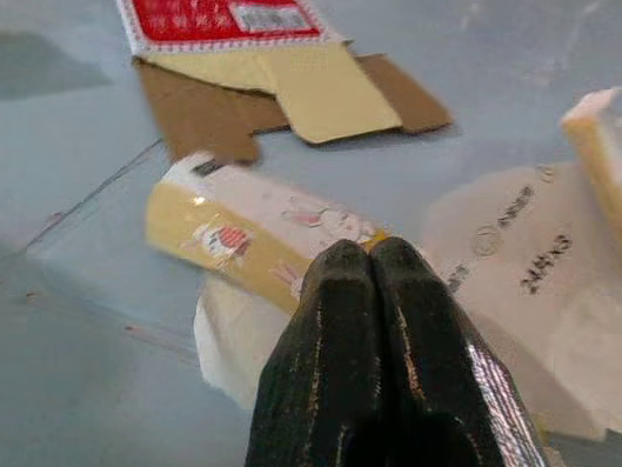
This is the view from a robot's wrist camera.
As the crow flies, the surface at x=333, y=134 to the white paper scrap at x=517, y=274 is 0.076 m.
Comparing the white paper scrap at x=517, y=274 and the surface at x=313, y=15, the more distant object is the surface at x=313, y=15.
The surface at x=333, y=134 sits 0.164 m from the camera.
